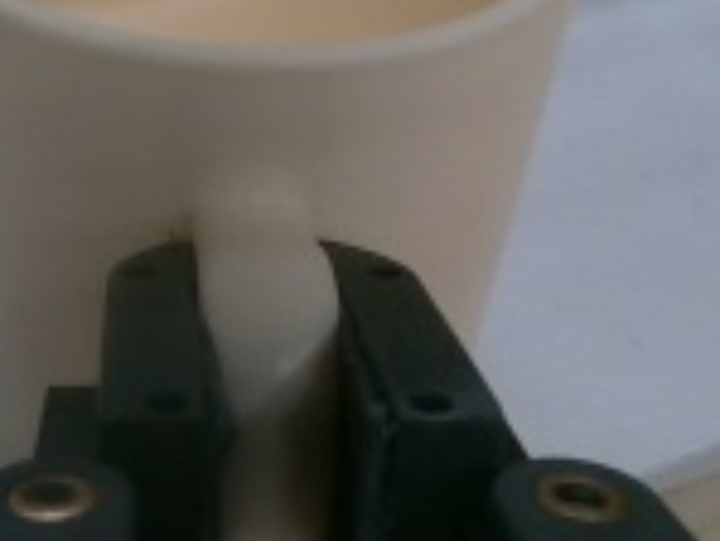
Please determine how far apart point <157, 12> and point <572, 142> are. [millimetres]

107 mm

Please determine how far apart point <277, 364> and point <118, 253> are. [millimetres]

32 mm

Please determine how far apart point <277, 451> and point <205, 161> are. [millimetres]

28 mm

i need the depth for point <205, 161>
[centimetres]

9.8 cm

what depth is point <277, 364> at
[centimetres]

8.8 cm

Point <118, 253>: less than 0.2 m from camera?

yes

